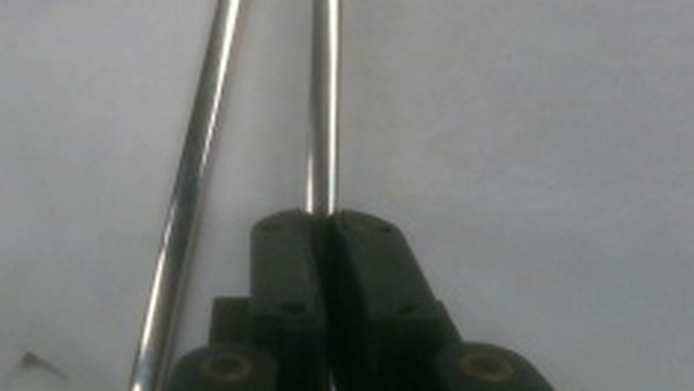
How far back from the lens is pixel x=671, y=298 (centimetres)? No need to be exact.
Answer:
12
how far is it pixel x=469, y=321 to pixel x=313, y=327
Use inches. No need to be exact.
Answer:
2
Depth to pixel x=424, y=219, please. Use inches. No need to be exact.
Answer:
5
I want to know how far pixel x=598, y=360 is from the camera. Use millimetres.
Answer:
123
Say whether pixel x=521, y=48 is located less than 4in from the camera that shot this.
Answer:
No
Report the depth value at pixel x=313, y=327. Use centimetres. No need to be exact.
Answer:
7
